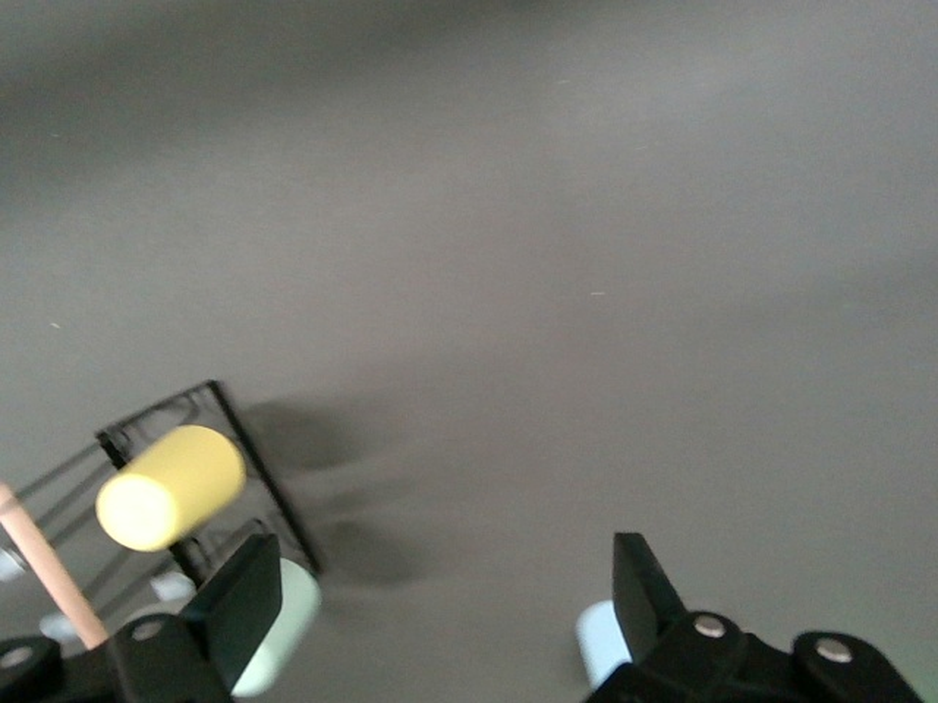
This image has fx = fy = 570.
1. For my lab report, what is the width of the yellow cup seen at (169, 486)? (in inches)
2.7 in
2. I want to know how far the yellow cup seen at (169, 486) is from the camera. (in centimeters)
40.4 cm
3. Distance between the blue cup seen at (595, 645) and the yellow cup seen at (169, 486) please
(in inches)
16.2 in
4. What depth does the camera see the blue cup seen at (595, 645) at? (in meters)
0.547 m
